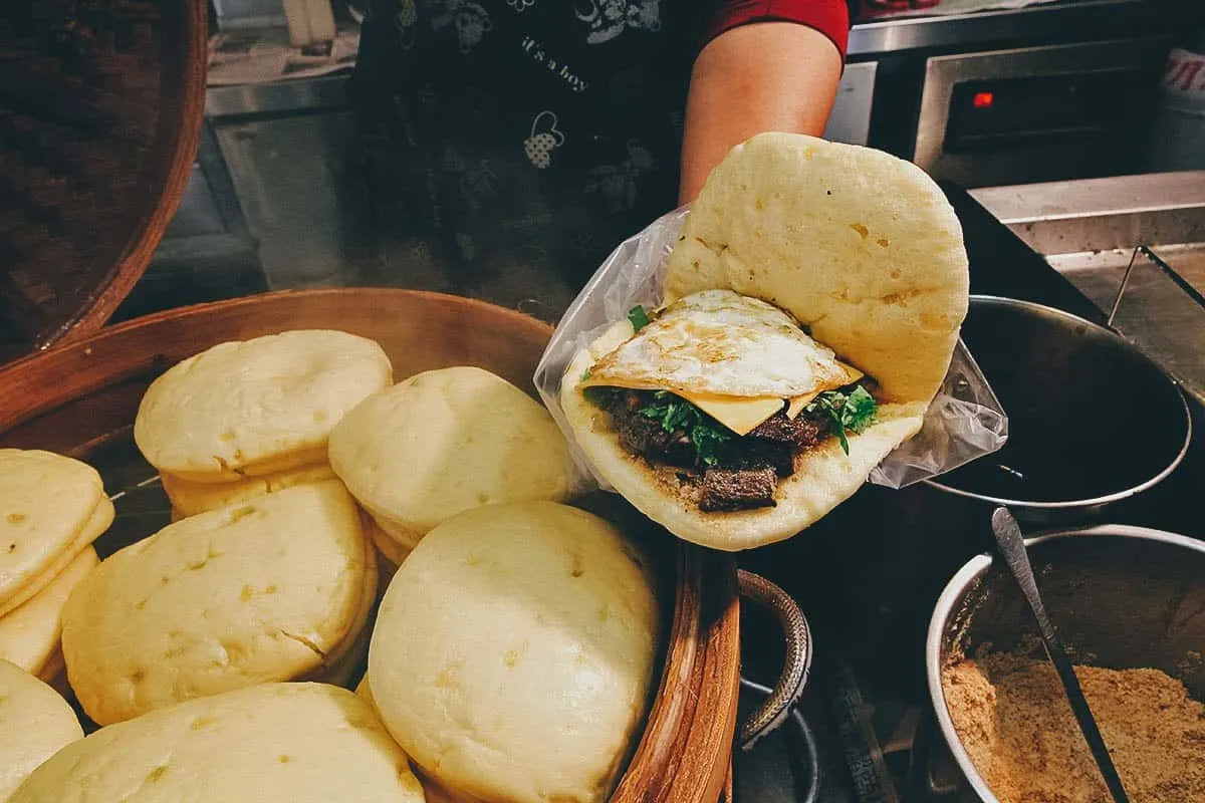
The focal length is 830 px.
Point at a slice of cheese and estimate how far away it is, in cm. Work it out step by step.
Location: (735, 410)
Opposite edges: (677, 393), (781, 409)
Apparent size = √((781 − 677)² + (409 − 393)²) = 105 px
Physical size ≈ 3.7 cm
Distance = focal length × physical size ÷ apparent size = 830 × 3.7 ÷ 105 = 29.2 cm
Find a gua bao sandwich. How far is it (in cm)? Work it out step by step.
Location: (777, 343)
Opposite edges: (644, 509), (918, 170)
Apparent size = √((918 − 644)² + (509 − 170)²) = 436 px
Physical size ≈ 16.6 cm
Distance = focal length × physical size ÷ apparent size = 830 × 16.6 ÷ 436 = 31.6 cm
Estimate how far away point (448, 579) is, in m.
0.300
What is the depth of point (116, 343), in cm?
43.5
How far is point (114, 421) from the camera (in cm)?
45.2
